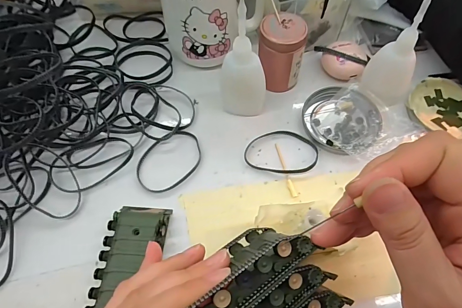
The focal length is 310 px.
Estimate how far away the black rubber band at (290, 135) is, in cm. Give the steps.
Opposite edges: (245, 148), (318, 158)
Physical size: about 7.2 cm
Apparent size = sqrt((318 - 245)^2 + (158 - 148)^2) = 74 px
Depth = focal length * physical size / apparent size = 310 * 7.2 / 74 = 30.2 cm
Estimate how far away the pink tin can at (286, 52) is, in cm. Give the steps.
Opposite edges: (283, 12), (283, 92)
Physical size: about 8.1 cm
Apparent size = 92 - 12 = 80 px
Depth = focal length * physical size / apparent size = 310 * 8.1 / 80 = 31.4 cm
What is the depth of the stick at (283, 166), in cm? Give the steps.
Opposite edges: (274, 144), (295, 197)
Physical size: about 5.3 cm
Apparent size = sqrt((295 - 274)^2 + (197 - 144)^2) = 57 px
Depth = focal length * physical size / apparent size = 310 * 5.3 / 57 = 28.8 cm
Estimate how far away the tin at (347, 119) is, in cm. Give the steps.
Opposite edges: (302, 119), (382, 119)
Physical size: about 8.2 cm
Apparent size = 382 - 302 = 80 px
Depth = focal length * physical size / apparent size = 310 * 8.2 / 80 = 31.8 cm
